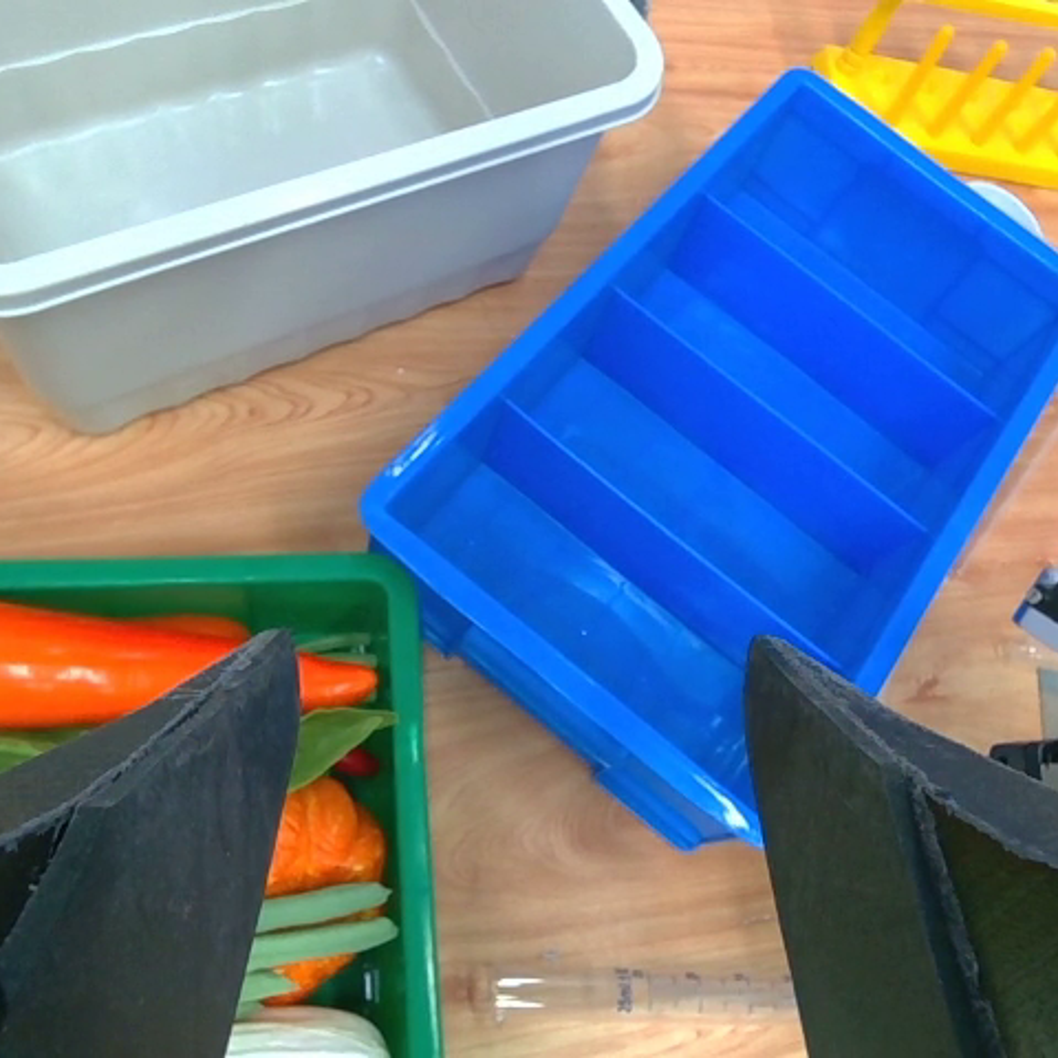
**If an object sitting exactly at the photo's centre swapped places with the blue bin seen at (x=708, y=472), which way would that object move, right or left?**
right

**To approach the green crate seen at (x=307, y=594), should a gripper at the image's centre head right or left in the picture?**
left

